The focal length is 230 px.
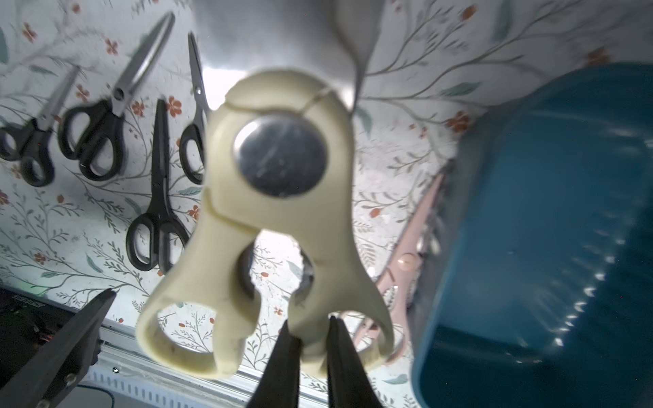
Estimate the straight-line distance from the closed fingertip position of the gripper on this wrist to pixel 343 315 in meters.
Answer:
0.165

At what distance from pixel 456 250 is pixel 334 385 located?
0.367 feet

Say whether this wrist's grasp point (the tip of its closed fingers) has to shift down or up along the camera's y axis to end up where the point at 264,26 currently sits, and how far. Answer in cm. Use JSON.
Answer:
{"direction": "up", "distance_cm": 8.6}

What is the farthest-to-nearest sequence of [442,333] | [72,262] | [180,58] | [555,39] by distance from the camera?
[72,262] → [442,333] → [180,58] → [555,39]

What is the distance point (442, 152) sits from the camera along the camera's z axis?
19.0 centimetres

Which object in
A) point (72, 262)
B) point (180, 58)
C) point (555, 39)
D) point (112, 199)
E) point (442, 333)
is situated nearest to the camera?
point (555, 39)

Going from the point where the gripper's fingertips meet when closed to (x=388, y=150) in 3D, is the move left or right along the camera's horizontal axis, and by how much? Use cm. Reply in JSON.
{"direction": "right", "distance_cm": 6.1}

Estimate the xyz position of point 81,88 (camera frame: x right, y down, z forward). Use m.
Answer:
(-0.228, -0.100, 0.222)

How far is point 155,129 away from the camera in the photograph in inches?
8.49

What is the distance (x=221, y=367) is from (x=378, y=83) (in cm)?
19.8

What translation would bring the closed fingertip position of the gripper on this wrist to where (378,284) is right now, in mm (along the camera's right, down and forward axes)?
(62, 29, 135)

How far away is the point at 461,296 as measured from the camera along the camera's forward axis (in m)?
0.220

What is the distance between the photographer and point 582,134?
167 mm

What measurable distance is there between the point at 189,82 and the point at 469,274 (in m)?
0.303

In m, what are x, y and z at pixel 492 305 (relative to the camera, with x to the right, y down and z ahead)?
(0.168, 0.094, 0.217)

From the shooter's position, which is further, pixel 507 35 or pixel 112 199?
pixel 112 199

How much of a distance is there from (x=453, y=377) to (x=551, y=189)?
0.176 m

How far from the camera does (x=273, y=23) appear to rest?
0.161 ft

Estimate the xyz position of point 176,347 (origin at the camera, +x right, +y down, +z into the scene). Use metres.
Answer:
(-0.061, 0.060, 0.099)

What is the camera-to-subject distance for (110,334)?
314mm

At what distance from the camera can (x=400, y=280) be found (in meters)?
0.226

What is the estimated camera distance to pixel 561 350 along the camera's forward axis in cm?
21.4

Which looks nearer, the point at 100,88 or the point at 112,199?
the point at 100,88

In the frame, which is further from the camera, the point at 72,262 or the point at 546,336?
the point at 72,262

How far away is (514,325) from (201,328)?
13.51 inches

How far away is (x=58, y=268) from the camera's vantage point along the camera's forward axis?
29.6 cm

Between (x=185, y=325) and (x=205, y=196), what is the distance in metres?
0.301
